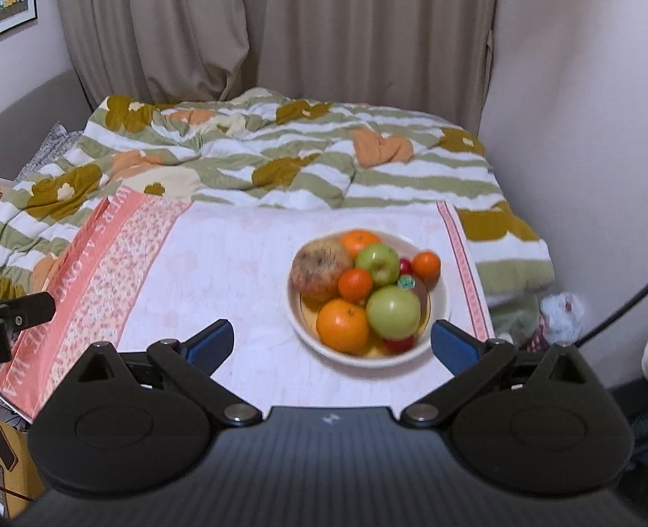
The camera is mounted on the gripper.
- Does the point at 411,138 lie farther from the camera than the point at 346,442? Answer yes or no.
- Yes.
- Which lies at the greater depth: the point at 134,274 or the point at 524,331?
- The point at 524,331.
- Checking: how far is the point at 466,37 from my camera right now? Answer in m.
- Approx. 1.034 m.
